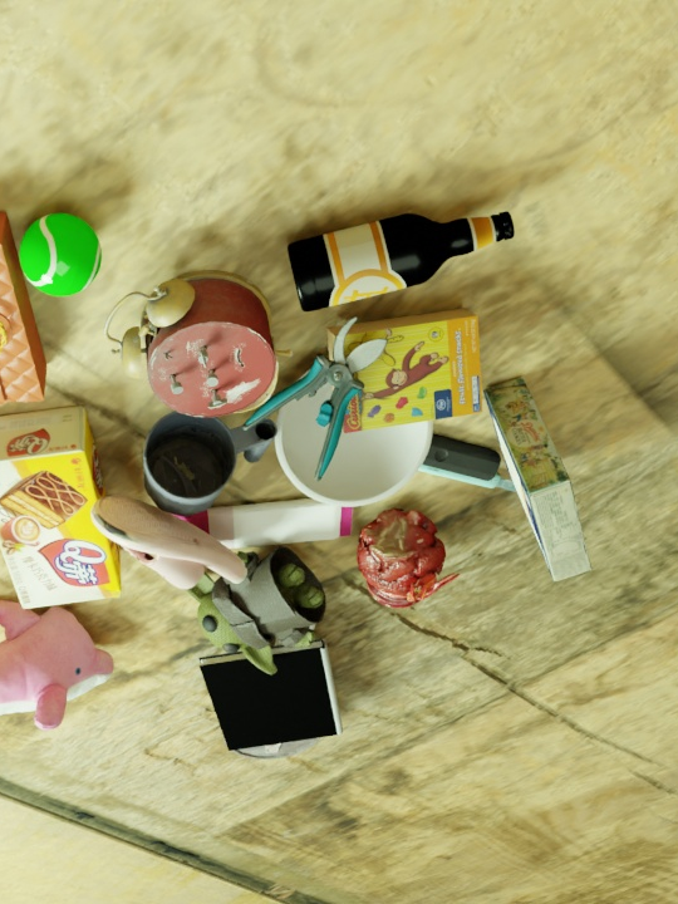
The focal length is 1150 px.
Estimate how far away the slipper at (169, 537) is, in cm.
113.1
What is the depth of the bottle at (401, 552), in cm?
123.1
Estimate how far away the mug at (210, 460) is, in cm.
107.8
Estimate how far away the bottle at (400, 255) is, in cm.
94.9
